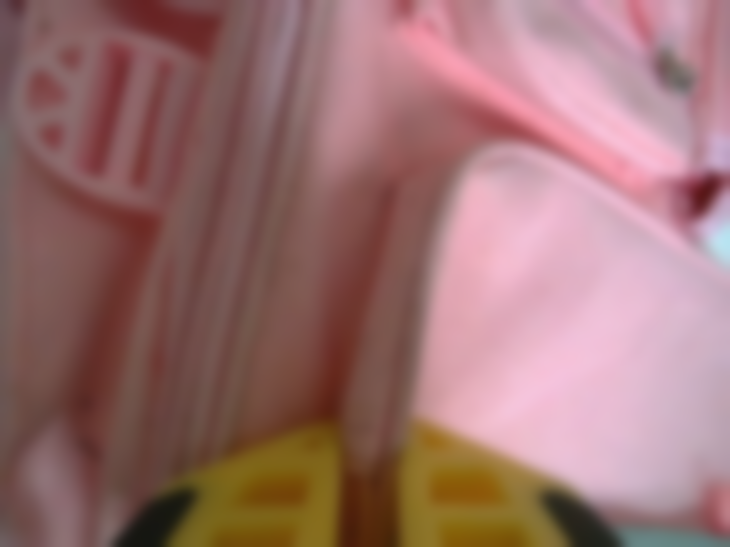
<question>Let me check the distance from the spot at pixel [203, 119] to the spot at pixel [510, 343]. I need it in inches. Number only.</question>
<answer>3.1</answer>
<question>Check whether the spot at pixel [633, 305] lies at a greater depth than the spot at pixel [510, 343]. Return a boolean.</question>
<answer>True</answer>
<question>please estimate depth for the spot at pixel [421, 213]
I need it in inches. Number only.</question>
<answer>3.5</answer>
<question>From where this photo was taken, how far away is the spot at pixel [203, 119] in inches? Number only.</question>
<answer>3.5</answer>
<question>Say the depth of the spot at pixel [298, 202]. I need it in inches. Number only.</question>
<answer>3.5</answer>
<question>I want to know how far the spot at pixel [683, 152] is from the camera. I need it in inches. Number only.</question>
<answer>5.5</answer>
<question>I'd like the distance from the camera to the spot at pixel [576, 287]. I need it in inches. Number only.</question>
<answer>4.2</answer>
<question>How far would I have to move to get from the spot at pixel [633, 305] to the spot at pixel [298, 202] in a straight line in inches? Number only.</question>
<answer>3.7</answer>
